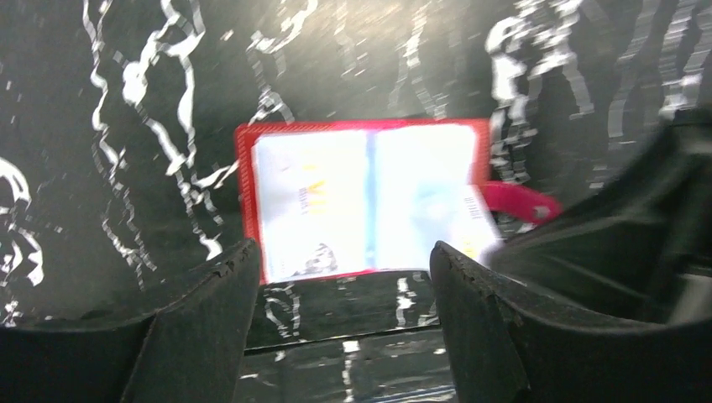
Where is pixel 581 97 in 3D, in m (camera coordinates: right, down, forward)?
(0.157, -0.073, 0.243)

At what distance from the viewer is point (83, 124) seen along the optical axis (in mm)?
199

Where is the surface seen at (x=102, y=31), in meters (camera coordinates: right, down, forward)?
(-0.129, -0.090, 0.187)

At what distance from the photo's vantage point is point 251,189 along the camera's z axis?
0.23m

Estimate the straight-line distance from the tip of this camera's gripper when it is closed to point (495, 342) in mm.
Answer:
76

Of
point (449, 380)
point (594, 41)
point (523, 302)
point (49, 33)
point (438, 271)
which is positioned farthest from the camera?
point (449, 380)

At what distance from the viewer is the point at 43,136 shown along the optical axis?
0.20 meters

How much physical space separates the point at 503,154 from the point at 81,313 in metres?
0.30

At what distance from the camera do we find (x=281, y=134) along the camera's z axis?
21.8 cm

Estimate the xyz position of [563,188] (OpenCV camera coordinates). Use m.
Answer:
(0.157, -0.012, 0.263)

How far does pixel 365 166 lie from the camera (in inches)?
8.74

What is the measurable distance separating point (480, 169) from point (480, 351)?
0.568 ft

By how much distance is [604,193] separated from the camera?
0.593 feet

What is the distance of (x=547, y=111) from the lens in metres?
0.24

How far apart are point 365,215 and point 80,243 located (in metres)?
0.18

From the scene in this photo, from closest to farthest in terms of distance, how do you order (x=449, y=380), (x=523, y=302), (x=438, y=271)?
(x=523, y=302) < (x=438, y=271) < (x=449, y=380)

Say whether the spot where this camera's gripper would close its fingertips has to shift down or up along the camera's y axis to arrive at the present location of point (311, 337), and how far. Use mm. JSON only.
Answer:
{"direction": "down", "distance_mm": 81}

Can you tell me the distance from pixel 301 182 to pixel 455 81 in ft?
0.38

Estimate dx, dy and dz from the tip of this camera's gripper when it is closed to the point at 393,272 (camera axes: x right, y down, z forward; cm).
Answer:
(3.4, 3.1, 11.2)

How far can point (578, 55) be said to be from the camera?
23.3 cm

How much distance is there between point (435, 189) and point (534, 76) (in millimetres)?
99

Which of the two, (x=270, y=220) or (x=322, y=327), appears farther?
(x=322, y=327)

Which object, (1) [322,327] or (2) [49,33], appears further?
(1) [322,327]

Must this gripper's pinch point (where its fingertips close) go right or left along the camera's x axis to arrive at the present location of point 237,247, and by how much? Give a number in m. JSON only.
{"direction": "left", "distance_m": 0.038}

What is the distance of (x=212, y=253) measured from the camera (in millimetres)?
235

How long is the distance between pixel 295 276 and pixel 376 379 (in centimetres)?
12.1
